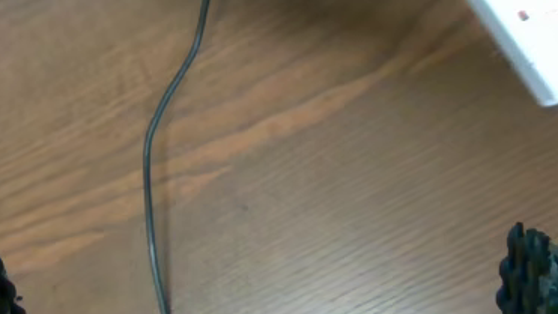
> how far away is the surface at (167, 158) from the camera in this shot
14.1 in.
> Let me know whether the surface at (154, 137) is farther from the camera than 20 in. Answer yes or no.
No.
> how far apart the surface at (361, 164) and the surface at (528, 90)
4.7 in.
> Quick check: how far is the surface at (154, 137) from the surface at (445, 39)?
8.7 in.
